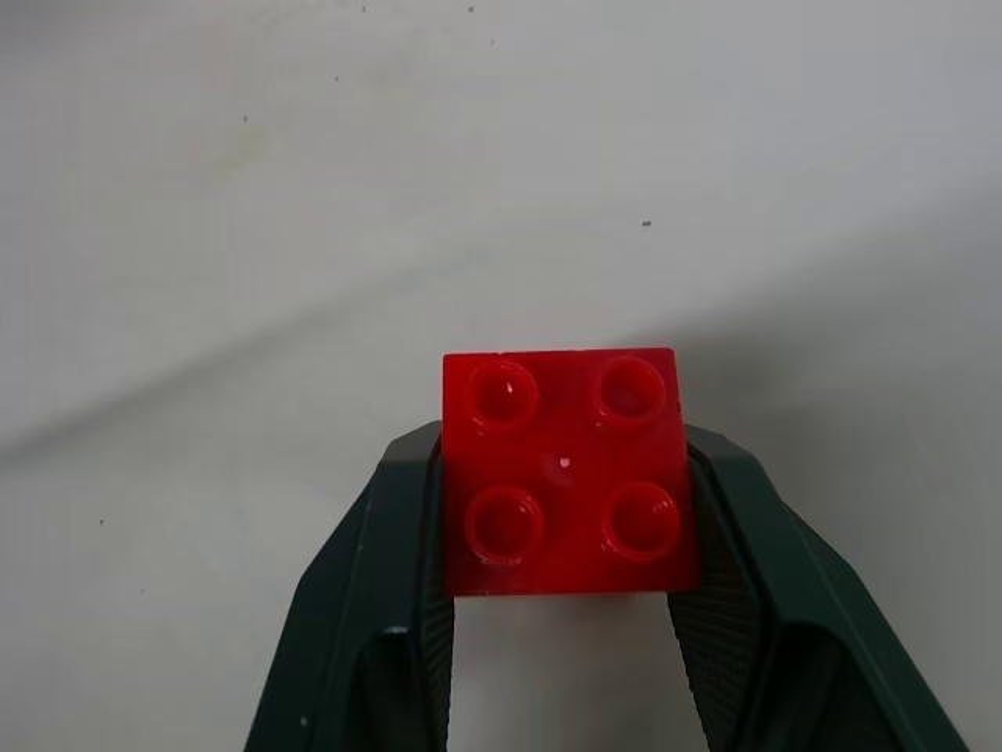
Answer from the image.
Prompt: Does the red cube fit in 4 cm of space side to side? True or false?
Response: true

